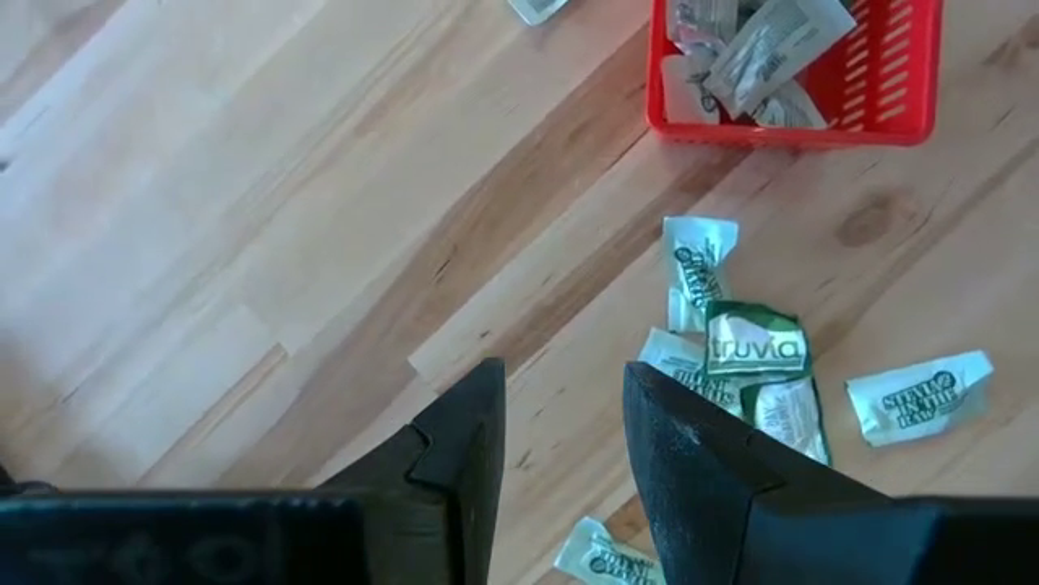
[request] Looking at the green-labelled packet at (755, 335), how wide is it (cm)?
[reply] About 4.8cm
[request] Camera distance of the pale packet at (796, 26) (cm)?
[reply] About 23.3cm
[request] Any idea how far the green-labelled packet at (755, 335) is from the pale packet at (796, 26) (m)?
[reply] About 0.143m
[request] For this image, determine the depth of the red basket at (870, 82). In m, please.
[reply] About 0.243m
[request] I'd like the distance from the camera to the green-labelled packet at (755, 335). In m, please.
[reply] About 0.261m
